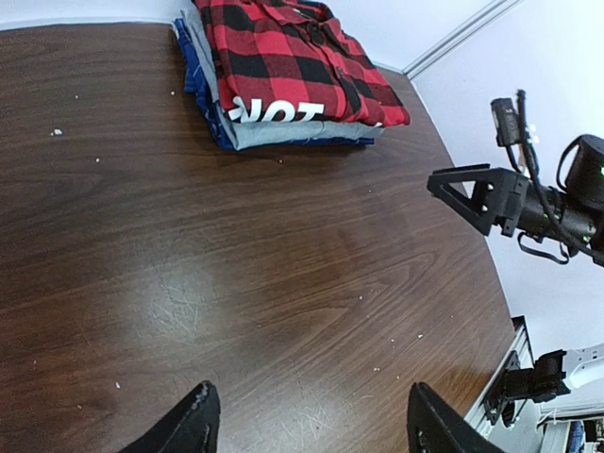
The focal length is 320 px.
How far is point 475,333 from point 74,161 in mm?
644

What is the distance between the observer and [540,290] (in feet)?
2.064

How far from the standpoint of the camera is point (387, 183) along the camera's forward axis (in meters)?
0.491

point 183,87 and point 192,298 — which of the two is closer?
point 192,298

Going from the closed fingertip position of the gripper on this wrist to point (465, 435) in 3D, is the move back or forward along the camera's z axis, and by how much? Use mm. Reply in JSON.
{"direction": "back", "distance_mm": 34}

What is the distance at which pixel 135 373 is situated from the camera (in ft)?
0.704

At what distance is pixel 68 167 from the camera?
0.751ft

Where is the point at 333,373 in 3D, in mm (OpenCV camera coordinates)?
(26, 149, 322)

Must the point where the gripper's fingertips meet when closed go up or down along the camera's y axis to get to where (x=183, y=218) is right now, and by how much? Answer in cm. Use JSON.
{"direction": "up", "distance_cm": 6.9}

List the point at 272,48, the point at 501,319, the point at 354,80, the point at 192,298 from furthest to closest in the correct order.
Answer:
the point at 501,319
the point at 354,80
the point at 272,48
the point at 192,298

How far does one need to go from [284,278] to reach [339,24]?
36.6 centimetres

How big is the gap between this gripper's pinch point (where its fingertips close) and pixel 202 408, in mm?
35

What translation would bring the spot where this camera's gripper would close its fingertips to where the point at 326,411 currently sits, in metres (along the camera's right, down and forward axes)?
(0.016, 0.132, 0.208)

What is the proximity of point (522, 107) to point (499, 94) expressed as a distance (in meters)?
0.459

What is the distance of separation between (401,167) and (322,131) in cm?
22.8

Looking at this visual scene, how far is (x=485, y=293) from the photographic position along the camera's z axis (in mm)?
584

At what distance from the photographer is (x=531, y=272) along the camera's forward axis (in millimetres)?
639

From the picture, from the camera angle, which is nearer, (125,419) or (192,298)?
(125,419)

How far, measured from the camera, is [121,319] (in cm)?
22.3

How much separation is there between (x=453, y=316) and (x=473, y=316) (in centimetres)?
7.5

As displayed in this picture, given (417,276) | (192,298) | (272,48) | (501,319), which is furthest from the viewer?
(501,319)

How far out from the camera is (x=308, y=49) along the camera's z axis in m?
0.326

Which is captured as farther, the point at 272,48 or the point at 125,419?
the point at 272,48

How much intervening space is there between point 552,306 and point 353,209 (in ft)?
1.991

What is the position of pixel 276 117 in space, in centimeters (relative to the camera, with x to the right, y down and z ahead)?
(-3.3, -11.5, 29.5)

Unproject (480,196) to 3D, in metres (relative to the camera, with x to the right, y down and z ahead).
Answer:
(0.168, -0.038, 0.281)

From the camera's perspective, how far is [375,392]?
345mm
